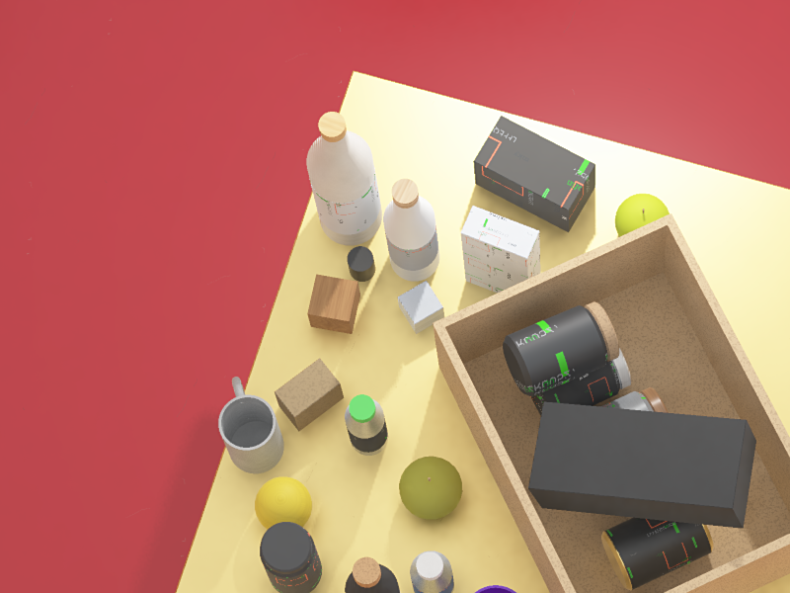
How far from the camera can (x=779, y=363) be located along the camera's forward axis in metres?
3.506

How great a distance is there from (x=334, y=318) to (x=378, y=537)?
261mm

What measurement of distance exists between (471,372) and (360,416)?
0.195 metres

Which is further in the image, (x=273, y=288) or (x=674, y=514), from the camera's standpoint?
(x=273, y=288)

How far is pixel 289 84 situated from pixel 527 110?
1.138 feet

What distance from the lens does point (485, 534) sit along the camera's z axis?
11.356ft

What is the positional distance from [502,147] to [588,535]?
468 mm

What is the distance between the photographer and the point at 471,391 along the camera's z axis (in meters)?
3.339

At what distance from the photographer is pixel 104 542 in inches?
162.38

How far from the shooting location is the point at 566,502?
10.968 ft

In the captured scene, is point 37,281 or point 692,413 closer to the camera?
point 692,413

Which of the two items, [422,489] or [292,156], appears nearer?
[422,489]

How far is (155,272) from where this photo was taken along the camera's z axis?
4.244 metres

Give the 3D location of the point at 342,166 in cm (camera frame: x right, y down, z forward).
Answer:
(-6.0, -14.7, 337.4)

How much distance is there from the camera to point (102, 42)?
4.359 metres

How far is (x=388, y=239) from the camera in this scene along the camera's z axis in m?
3.460

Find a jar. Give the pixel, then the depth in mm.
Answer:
[560,348], 3354 mm

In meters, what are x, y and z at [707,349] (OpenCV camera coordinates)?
(0.365, 0.062, 3.489)
